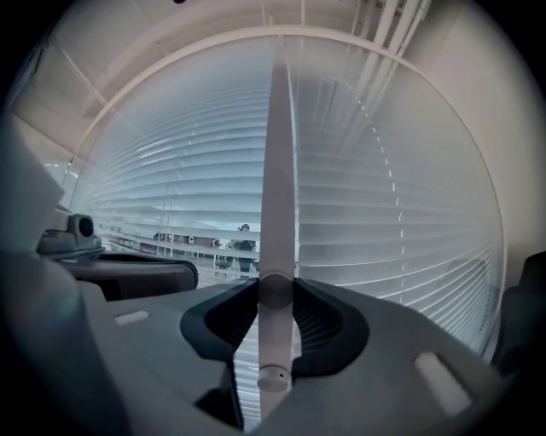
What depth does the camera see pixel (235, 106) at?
Approximately 22.4 centimeters.
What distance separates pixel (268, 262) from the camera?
Approximately 10.9 centimeters.
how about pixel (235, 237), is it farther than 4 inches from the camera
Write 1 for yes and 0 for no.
1
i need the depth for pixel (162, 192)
Approximately 18.7 centimeters.
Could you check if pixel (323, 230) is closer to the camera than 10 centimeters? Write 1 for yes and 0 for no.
0
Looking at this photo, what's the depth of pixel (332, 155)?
Approximately 18.4 centimeters.
